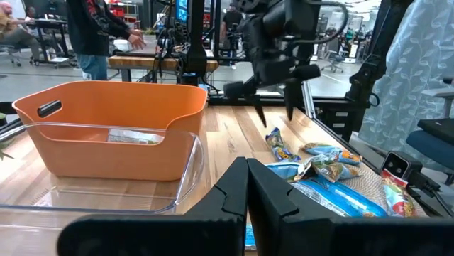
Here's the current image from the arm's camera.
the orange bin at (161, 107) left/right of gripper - left
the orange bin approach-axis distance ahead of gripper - 40.0cm
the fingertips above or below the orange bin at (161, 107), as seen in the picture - below
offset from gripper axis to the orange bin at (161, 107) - left 16.2cm; down 7.0cm
